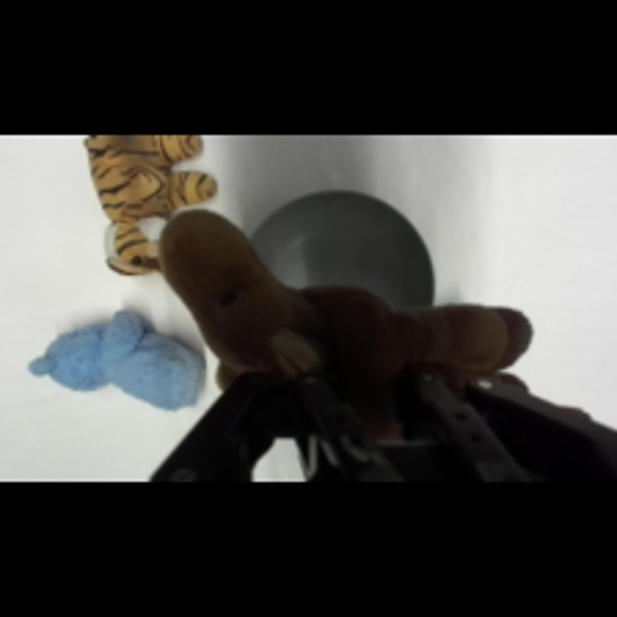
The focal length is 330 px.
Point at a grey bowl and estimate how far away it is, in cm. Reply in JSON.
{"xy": [362, 249], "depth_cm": 33.0}
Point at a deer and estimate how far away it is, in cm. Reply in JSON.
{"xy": [318, 331], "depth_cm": 13.8}
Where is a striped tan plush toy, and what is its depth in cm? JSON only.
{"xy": [144, 185], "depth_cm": 26.6}
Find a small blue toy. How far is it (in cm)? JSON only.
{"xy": [130, 364], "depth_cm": 29.4}
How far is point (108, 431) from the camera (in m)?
0.37
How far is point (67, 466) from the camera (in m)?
0.38
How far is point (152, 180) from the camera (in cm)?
26.6
